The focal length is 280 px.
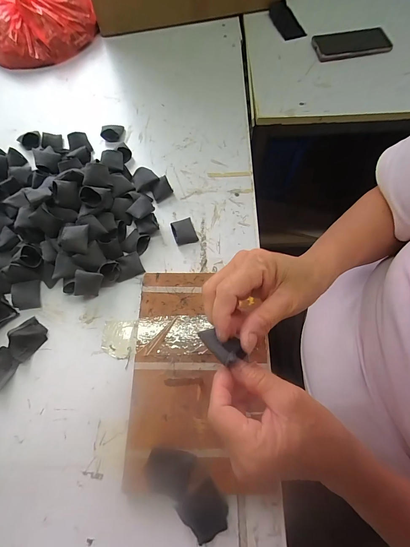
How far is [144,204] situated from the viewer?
0.44 meters

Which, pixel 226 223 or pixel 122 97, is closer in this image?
pixel 226 223

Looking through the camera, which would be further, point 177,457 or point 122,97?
point 122,97

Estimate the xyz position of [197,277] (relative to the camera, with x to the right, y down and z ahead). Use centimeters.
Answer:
(-1.2, 0.5, 42.0)

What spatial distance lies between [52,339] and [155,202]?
0.887 feet

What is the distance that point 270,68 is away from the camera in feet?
2.09

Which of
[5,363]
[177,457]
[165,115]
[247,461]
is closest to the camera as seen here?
[247,461]

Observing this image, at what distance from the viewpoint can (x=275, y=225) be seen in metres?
1.08

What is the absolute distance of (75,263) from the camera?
1.356 feet

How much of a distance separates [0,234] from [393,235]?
56.3 centimetres

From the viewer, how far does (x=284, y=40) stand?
631 mm

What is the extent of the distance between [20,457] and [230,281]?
0.36 meters

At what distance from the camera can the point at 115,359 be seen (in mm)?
388

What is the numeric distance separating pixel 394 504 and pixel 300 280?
0.564ft

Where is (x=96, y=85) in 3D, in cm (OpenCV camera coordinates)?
(-23.2, -40.3, 59.4)

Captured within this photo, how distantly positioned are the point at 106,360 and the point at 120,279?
12.1 centimetres

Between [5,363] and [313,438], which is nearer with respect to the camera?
[313,438]

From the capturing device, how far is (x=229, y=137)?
21.09 inches

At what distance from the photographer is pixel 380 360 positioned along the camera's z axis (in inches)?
11.28

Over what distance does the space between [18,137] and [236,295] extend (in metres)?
0.59

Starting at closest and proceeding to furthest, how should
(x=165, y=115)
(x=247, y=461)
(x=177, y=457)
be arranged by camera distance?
(x=247, y=461)
(x=177, y=457)
(x=165, y=115)

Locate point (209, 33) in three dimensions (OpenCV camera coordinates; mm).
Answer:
(11, -560, 647)

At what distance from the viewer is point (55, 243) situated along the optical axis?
425 millimetres
